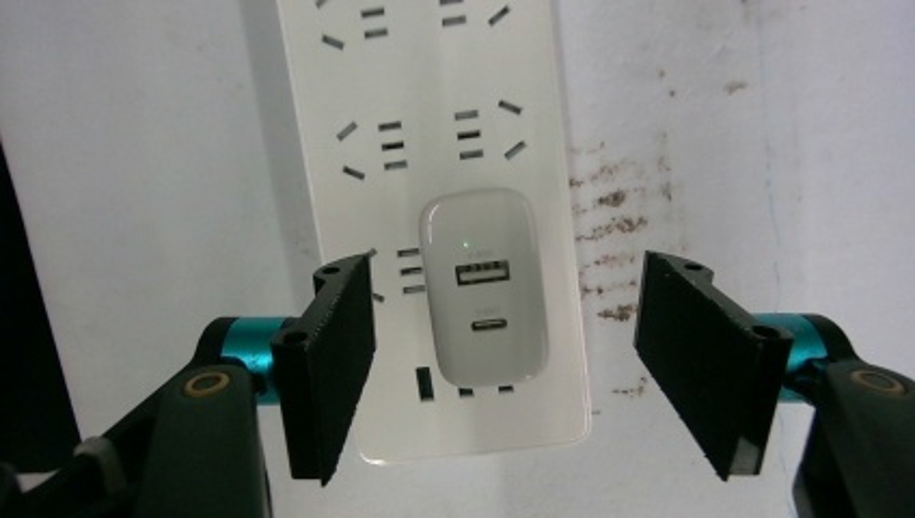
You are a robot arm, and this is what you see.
<question>In pixel coordinates where y counts downward from the top row, which of the white plastic USB charger block at [478, 232] or the white power strip has the larger y value?
[A] the white plastic USB charger block
[B] the white power strip</question>
<answer>[A] the white plastic USB charger block</answer>
<question>Ranked by vertical place in the image, with rank 1 nearest the top edge, which of the white plastic USB charger block at [478, 232] or the white power strip has the higher-numbered rank?
[A] the white plastic USB charger block
[B] the white power strip</question>
<answer>[A] the white plastic USB charger block</answer>
